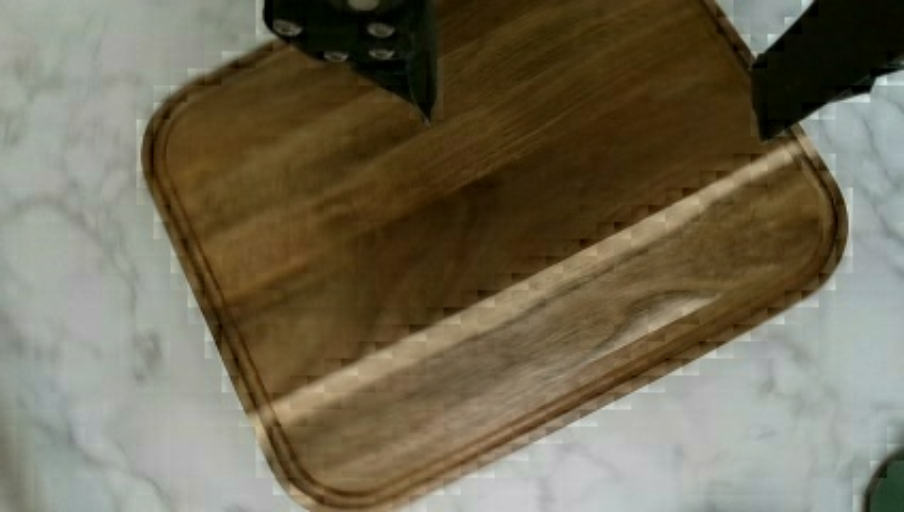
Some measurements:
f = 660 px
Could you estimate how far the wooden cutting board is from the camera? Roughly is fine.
Somewhere near 424mm.

